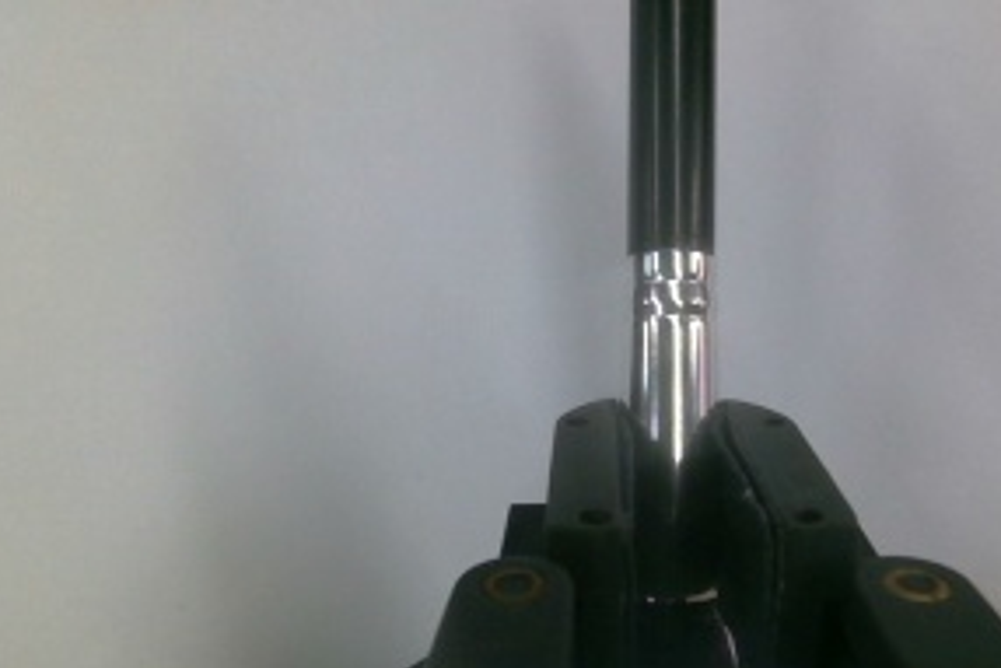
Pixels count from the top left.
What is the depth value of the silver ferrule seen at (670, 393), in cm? 8.7
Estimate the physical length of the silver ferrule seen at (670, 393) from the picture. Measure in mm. 25
